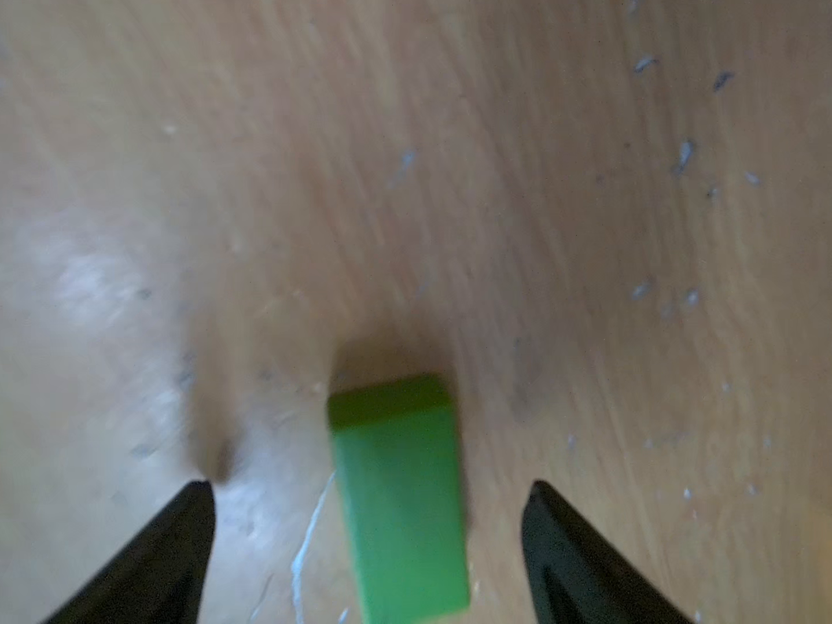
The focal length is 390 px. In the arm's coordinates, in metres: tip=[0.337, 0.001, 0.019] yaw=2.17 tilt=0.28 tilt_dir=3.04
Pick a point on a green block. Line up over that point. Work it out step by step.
Green block: pixel (394, 429)
Going straight down, the gripper lands at: (359, 501)
Offset right in the picture: about 0.008 m
Offset up in the picture: about 0.019 m
Picture right, in the arm's axes = (cos(yaw), sin(yaw)) = (cos(2.17), sin(2.17)) = (-0.564, 0.826)
Picture up, in the arm's axes = (-sin(yaw), cos(yaw)) = (-0.826, -0.564)
Move = offset right * picture right + offset up * picture up = 0.008 * (-0.564, 0.826) + 0.019 * (-0.826, -0.564) = (-0.020, -0.004) m
Target = tip + move = (0.337, 0.001) + (-0.020, -0.004) = (0.317, -0.003) m
Distance to move = sqrt((-0.020)^2 + (-0.004)^2) = 0.02040 m
Lined up to begin with (within 0.02 m)? 0.02040 >= 0.02, so no
